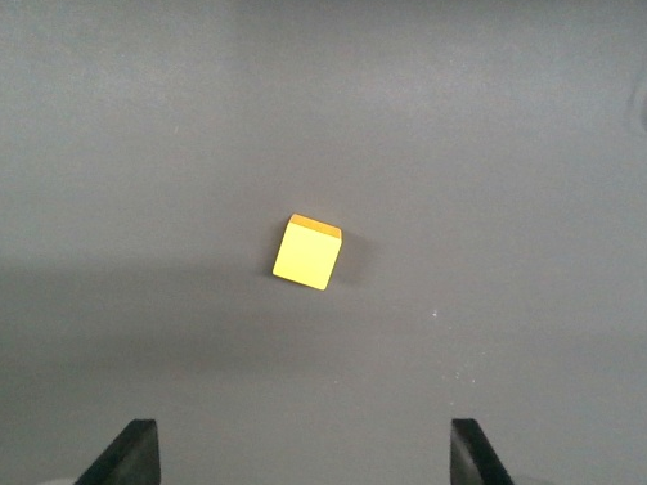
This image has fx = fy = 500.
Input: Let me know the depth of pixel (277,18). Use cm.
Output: That's 45 centimeters.
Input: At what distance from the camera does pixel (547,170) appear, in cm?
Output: Pixel (547,170) sits about 48 centimeters away.
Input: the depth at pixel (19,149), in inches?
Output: Its depth is about 19 inches.
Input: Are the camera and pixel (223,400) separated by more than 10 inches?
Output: Yes.
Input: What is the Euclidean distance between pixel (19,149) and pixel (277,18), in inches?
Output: Estimated: 11 inches.
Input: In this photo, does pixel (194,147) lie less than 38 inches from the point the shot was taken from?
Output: Yes.
